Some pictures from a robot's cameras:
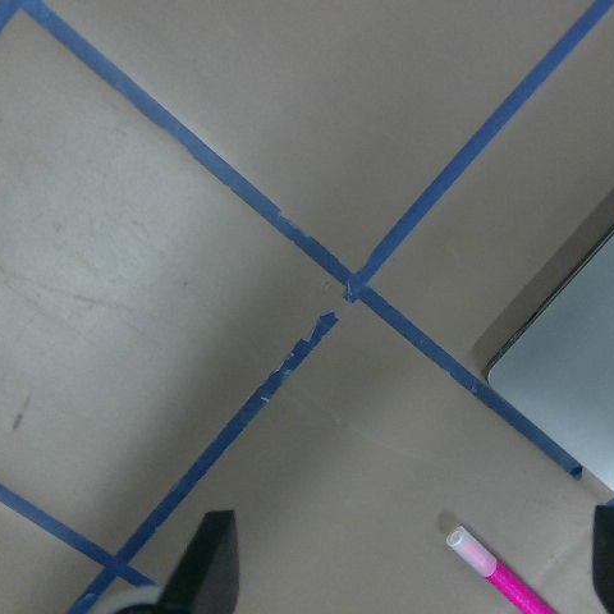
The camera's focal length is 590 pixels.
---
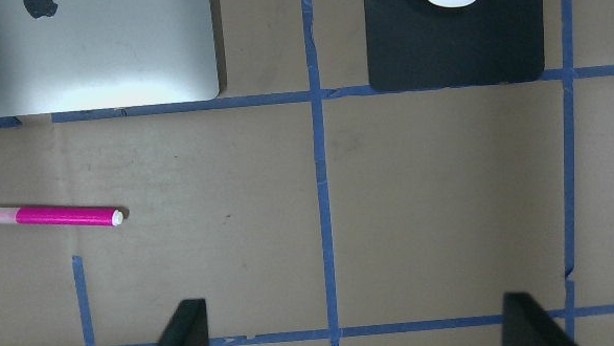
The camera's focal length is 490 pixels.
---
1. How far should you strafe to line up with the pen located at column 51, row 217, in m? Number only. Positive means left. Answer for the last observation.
+0.26
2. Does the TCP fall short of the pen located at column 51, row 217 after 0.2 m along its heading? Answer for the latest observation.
yep
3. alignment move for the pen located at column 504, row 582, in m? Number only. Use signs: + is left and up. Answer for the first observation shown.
(-0.08, -0.16)
